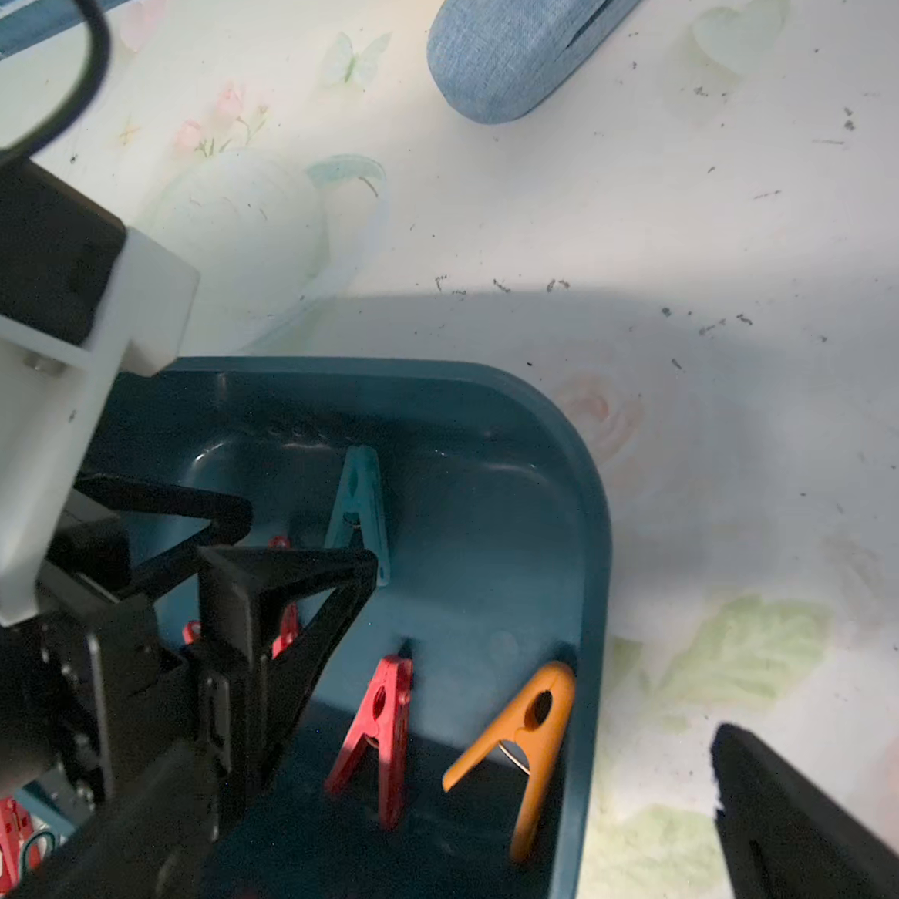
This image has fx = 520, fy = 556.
If I nudge the light blue clothespin at 361,493 away from the orange clothespin at 530,724, which way does it travel in the photo, left or right? Answer: Left
Is the red clothespin at 382,724's center x pixel coordinate greater than the orange clothespin at 530,724's? Answer: No
Suppose the image is a map with north at the bottom. Is the orange clothespin at 530,724 north of the light blue clothespin at 361,493? Answer: Yes
